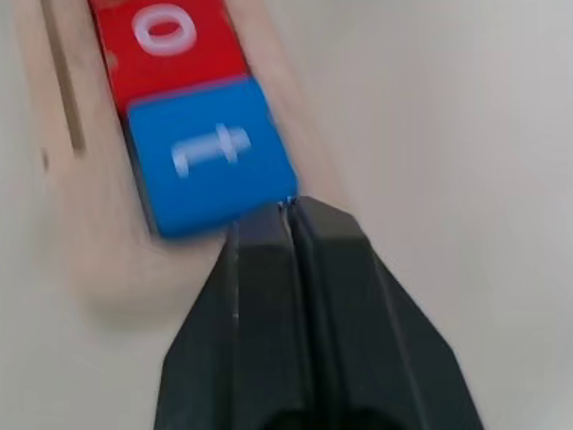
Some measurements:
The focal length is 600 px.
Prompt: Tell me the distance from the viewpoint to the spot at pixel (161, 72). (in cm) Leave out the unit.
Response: 12.6

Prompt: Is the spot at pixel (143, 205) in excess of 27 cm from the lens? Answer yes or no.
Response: No

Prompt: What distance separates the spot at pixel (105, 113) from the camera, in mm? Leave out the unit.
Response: 127

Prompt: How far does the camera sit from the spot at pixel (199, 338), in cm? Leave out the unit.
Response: 6.7

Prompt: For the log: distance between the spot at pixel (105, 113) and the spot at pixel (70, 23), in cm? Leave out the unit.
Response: 2.7

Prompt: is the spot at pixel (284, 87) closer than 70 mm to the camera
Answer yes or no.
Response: No

